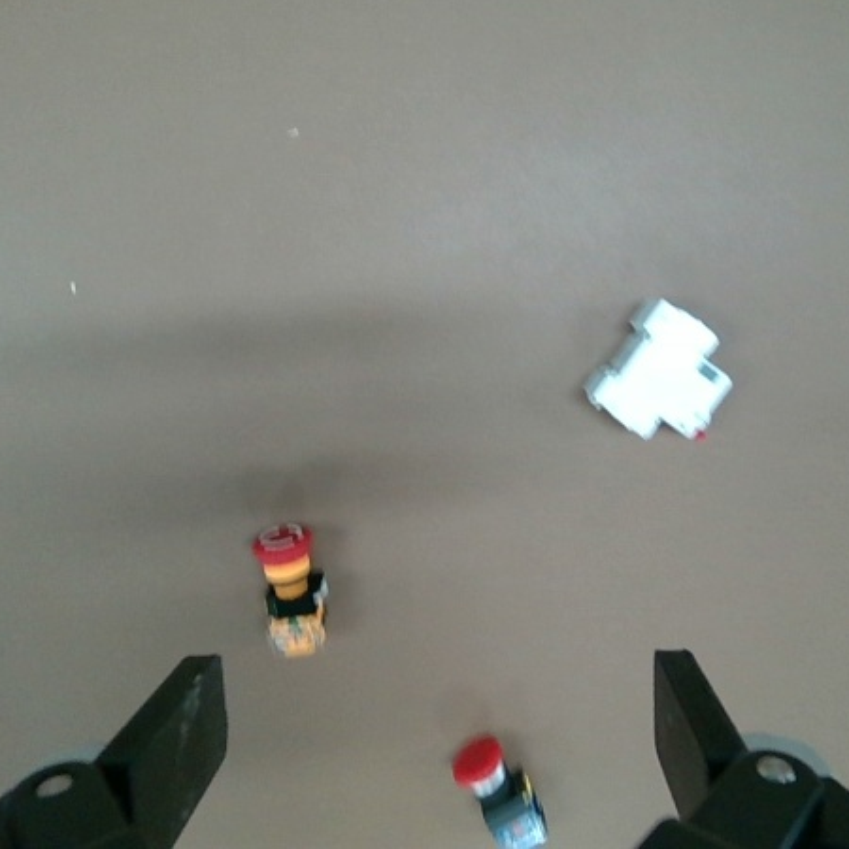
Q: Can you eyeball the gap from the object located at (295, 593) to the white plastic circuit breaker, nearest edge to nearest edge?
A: 8 inches
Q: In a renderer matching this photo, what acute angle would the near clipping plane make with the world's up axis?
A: 78°
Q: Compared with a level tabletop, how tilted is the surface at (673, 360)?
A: 1°
